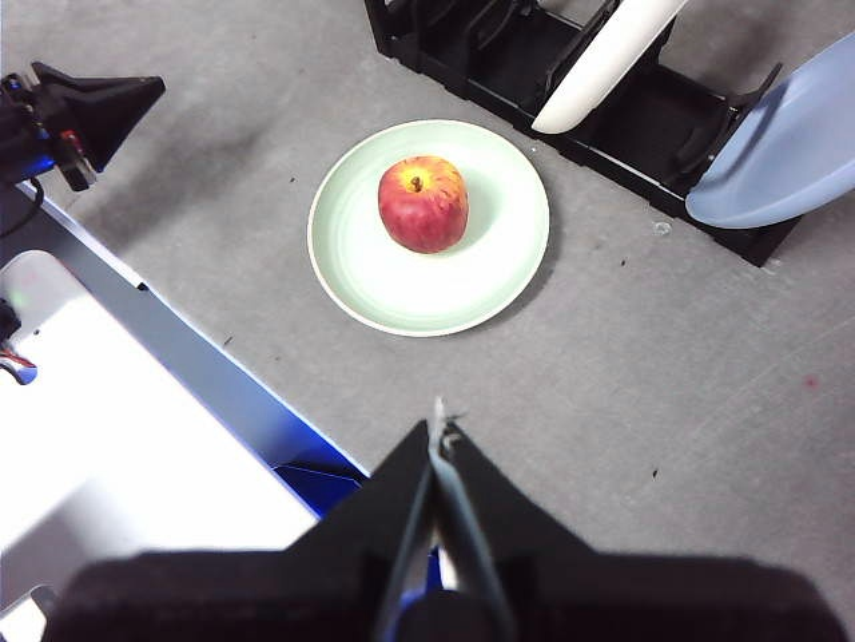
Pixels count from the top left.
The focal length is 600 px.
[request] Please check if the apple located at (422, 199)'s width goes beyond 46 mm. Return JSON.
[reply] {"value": true}
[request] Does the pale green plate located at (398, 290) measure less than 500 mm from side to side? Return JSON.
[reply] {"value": true}
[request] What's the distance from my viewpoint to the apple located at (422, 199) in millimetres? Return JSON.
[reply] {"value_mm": 447}
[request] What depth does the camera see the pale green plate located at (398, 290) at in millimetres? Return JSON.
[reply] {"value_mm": 495}
